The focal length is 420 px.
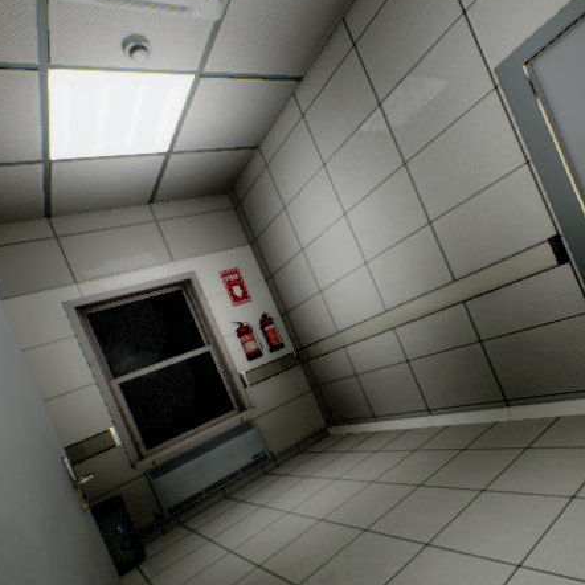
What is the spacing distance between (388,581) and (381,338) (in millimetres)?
2437

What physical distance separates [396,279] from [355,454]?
169 cm

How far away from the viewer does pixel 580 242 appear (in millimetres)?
2356

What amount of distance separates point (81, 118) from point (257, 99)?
4.67 ft

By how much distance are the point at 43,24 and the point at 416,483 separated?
346 centimetres

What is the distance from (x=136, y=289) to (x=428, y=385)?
10.3 ft

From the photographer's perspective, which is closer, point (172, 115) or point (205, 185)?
point (172, 115)

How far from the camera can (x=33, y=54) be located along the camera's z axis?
279 centimetres

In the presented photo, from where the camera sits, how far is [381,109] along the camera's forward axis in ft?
11.0

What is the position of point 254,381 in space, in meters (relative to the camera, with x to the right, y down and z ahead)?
(-0.42, 1.06, 4.89)

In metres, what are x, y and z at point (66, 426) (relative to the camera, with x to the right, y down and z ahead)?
(-2.05, 1.26, 3.99)

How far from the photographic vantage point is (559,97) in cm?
232

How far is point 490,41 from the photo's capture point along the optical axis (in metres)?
2.59

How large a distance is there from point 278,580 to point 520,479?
4.69ft

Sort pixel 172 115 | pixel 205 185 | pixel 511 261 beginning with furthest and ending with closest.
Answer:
pixel 205 185
pixel 172 115
pixel 511 261

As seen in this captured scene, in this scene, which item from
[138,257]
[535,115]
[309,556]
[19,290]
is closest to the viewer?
[309,556]

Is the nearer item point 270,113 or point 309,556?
point 309,556

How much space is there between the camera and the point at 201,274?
5.11 m

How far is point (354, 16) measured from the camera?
3.37 meters

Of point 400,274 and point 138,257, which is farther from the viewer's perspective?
point 138,257

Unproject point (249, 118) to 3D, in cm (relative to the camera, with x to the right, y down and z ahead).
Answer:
(-37, -159, 422)

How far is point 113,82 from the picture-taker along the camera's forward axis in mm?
3211

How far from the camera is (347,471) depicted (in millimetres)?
3446
